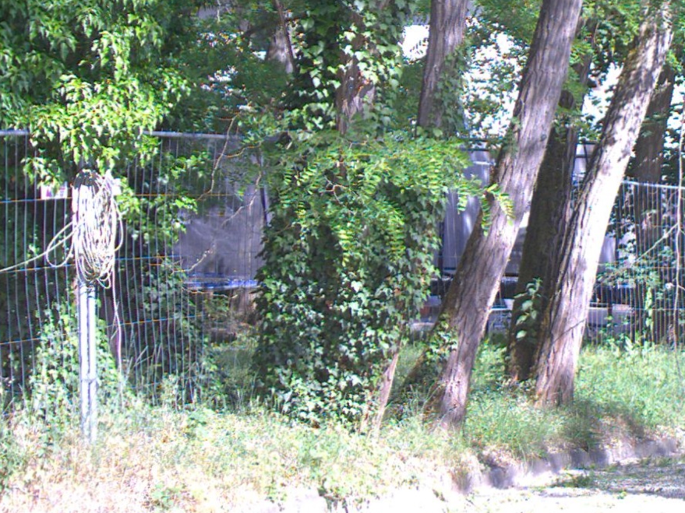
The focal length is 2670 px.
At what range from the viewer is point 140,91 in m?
13.8

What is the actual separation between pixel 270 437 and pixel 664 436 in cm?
523

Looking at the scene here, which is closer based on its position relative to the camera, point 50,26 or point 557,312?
point 50,26

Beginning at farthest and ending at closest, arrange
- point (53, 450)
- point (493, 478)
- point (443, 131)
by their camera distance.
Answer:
point (493, 478), point (443, 131), point (53, 450)

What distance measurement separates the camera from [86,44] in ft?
44.1

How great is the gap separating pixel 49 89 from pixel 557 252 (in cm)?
683

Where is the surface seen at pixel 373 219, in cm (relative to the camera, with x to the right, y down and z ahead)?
(18, -21, 1535)

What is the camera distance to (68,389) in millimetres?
15184

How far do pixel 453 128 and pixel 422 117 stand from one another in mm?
1460

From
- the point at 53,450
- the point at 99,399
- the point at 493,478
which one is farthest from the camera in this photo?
the point at 493,478

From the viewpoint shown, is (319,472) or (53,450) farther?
(319,472)

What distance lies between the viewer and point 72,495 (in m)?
12.8

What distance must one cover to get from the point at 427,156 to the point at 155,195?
2223 millimetres

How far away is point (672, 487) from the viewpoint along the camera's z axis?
54.2 feet

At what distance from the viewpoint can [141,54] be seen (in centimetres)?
1352

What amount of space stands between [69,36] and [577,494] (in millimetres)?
4796

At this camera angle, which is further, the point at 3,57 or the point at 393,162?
the point at 393,162

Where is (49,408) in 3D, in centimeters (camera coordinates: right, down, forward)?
(-166, 86, 1514)

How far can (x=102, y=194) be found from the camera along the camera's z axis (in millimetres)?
13927

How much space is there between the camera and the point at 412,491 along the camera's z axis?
15.5m

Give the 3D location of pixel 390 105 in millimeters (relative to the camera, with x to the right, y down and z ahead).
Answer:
(274, -867, 15385)

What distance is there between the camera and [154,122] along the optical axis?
1378 centimetres

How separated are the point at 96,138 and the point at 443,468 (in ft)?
12.2
